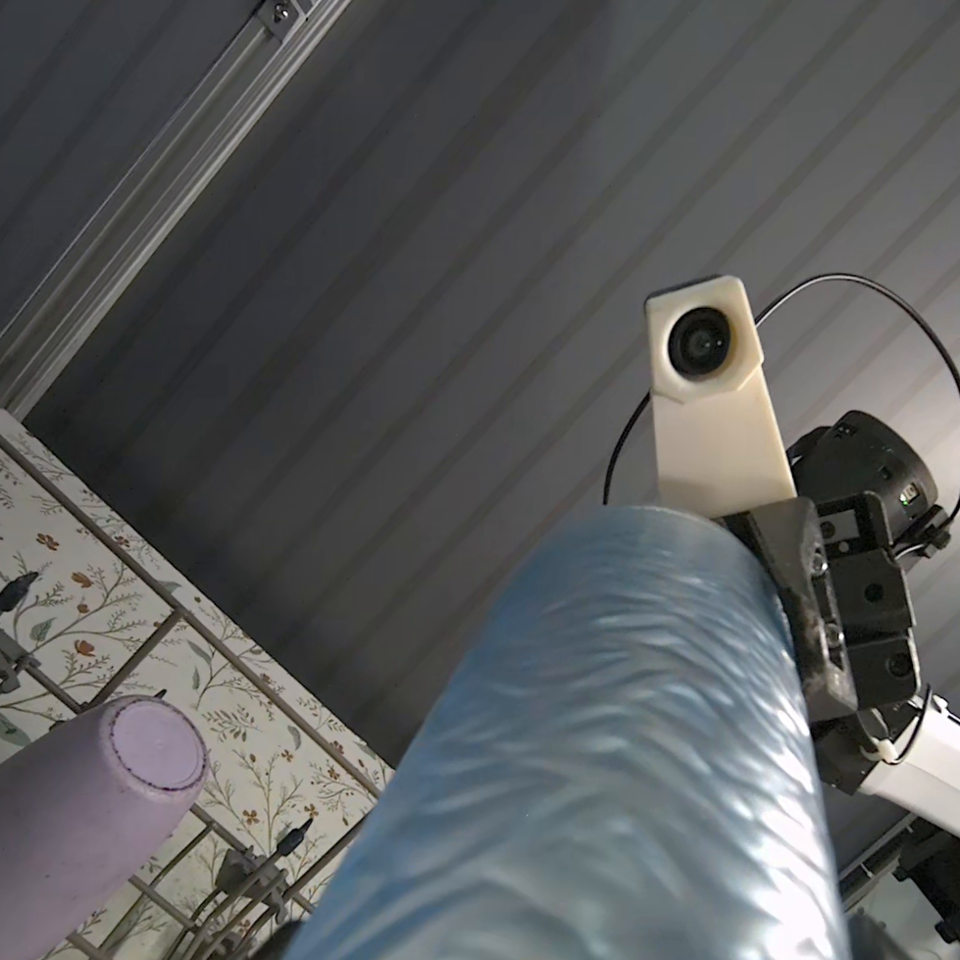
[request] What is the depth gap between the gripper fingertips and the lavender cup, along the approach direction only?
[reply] About 131mm.
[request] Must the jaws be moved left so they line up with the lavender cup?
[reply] Yep.
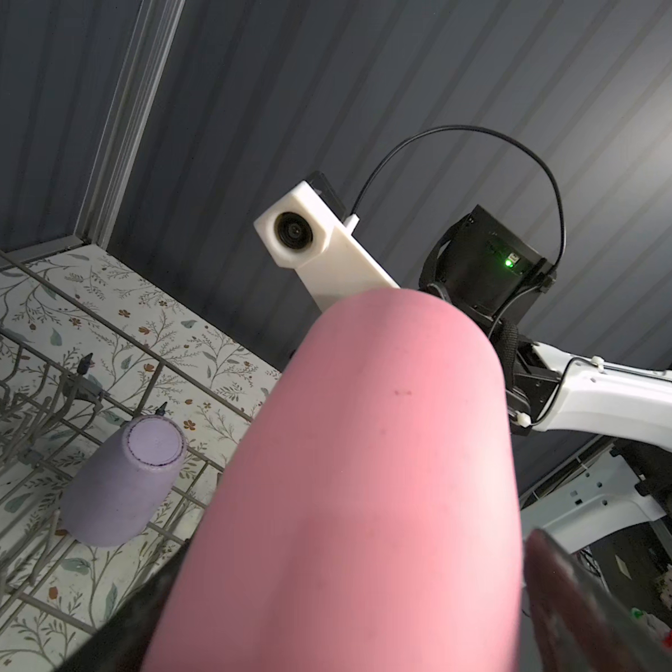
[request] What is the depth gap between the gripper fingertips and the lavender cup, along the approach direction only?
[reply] About 159mm.
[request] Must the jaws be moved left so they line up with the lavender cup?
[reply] Yep.
